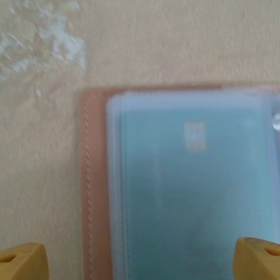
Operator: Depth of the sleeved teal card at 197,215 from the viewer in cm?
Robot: Looks like 11 centimetres.
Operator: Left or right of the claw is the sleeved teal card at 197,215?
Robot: Looks like right.
